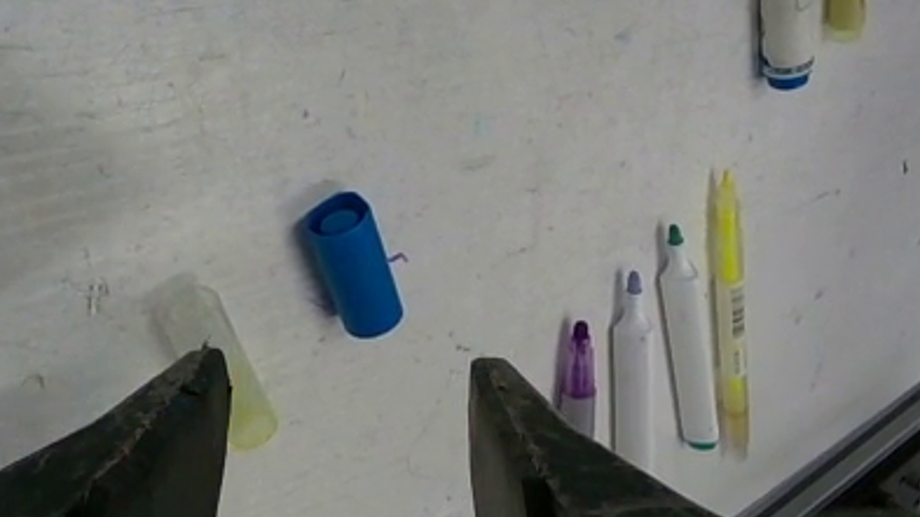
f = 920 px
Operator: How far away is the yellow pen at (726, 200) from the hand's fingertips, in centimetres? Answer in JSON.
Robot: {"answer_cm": 20.7}
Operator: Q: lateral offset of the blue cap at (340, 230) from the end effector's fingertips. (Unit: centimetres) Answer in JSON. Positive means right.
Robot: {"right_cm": -0.3}
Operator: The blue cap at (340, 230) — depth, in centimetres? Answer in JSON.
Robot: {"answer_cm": 19.8}
